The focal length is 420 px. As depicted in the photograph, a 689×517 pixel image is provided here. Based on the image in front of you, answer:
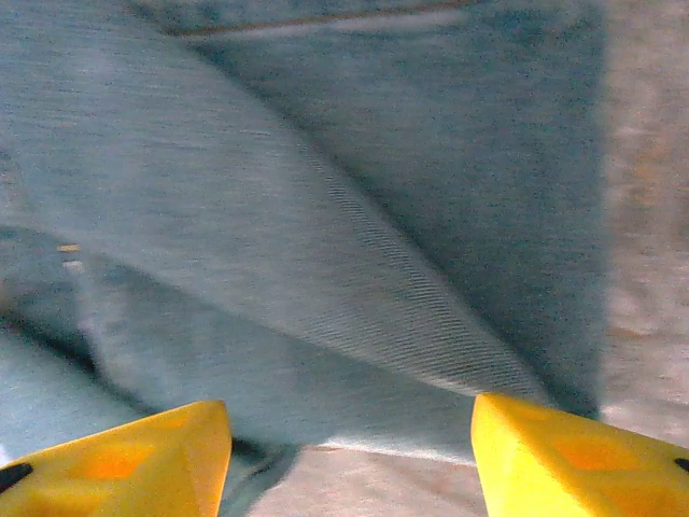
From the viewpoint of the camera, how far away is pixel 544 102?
0.402 feet

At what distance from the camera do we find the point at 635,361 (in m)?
0.129

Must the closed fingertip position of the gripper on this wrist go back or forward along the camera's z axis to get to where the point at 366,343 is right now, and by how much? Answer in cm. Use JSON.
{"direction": "forward", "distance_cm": 4.2}

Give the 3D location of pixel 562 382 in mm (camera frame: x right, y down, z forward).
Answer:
(72, 41, 139)

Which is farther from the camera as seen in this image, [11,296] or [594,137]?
[11,296]

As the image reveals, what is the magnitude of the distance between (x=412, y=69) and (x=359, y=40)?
0.84 inches

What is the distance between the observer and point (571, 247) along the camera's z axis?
5.08 inches

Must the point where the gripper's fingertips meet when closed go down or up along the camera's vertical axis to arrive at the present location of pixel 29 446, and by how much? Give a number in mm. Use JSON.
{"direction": "down", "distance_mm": 45}

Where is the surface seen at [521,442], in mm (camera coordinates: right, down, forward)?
(29, 31, 70)

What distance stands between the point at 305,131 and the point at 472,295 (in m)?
0.084

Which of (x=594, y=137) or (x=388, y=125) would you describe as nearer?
(x=594, y=137)

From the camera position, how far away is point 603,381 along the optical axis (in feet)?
0.440

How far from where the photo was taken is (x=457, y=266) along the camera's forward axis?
14.4cm

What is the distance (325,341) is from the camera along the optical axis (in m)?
0.140

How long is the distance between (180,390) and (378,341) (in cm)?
8.7

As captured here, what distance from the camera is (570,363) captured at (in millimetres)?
137

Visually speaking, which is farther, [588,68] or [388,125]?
[388,125]

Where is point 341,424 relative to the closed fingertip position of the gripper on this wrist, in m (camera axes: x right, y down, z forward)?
(-0.002, 0.022, 0.052)

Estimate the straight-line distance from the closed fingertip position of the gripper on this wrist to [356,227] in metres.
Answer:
0.062

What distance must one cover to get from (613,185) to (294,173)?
0.096 m

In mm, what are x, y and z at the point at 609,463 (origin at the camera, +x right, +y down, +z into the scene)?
(44, 34, 69)

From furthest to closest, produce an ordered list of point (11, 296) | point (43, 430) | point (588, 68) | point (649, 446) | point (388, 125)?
point (11, 296) → point (43, 430) → point (388, 125) → point (588, 68) → point (649, 446)

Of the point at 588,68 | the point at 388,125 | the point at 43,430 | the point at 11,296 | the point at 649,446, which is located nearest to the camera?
the point at 649,446

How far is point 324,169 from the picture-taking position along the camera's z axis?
0.453 feet

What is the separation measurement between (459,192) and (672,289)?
0.068 metres

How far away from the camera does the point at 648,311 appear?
0.125 meters

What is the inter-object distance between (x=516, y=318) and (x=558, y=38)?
0.085 m
